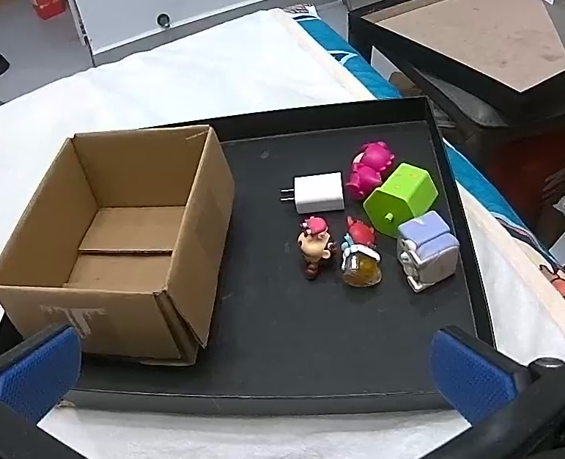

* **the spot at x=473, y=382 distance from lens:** 10.6 cm
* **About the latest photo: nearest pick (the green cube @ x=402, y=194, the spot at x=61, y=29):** the green cube @ x=402, y=194
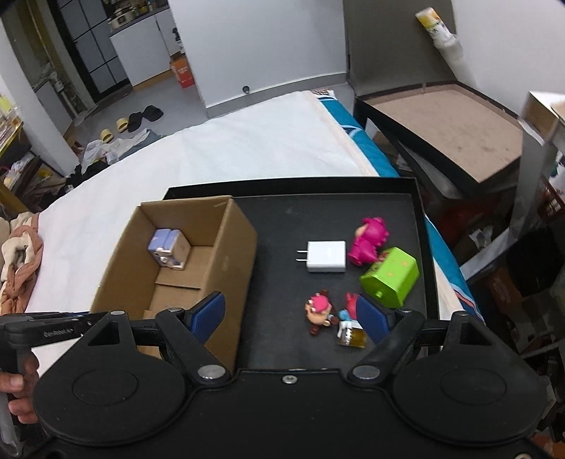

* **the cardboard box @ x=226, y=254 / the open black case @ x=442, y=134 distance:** 51.6 cm
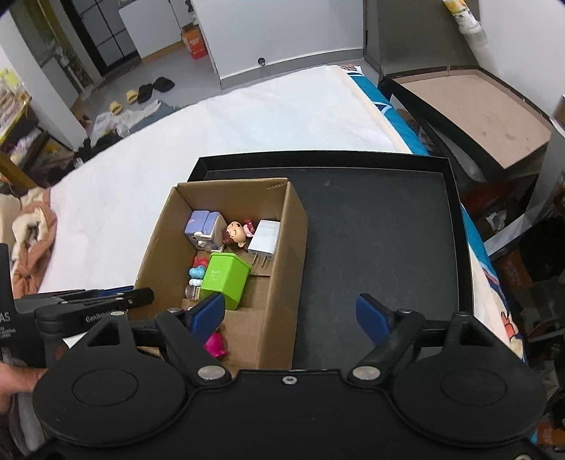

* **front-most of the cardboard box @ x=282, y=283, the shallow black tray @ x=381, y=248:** the cardboard box
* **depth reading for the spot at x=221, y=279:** 28.2 cm
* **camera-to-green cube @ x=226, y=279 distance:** 28.2 cm
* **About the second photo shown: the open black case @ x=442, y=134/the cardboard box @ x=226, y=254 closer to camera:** the cardboard box
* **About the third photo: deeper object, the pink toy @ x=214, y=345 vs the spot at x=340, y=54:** the spot at x=340, y=54
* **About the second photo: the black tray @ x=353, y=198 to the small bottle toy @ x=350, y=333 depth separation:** 13.2 cm
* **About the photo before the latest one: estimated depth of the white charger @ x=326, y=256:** 32.7 cm
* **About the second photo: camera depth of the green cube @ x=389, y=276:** 26.9 cm
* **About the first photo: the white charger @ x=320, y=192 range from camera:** 53.8 cm
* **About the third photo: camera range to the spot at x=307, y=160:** 40.9 cm
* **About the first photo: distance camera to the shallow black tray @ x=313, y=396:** 37.8 cm
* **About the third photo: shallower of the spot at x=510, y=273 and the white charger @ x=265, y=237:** the white charger @ x=265, y=237
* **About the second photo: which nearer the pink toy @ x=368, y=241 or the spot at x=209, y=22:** the pink toy @ x=368, y=241
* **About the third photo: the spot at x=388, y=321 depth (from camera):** 9.5 cm
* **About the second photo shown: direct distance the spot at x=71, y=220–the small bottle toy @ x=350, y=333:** 69.3 cm
